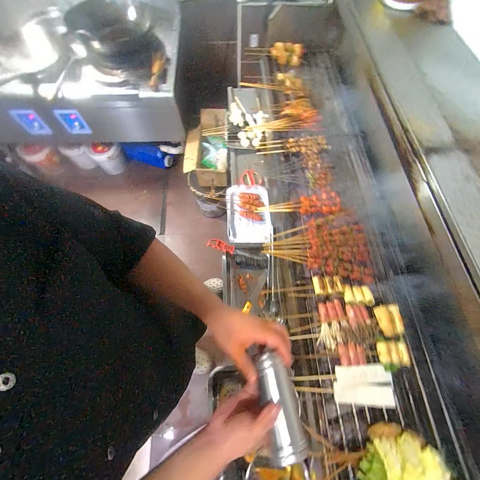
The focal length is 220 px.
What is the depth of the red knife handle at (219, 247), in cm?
79.2
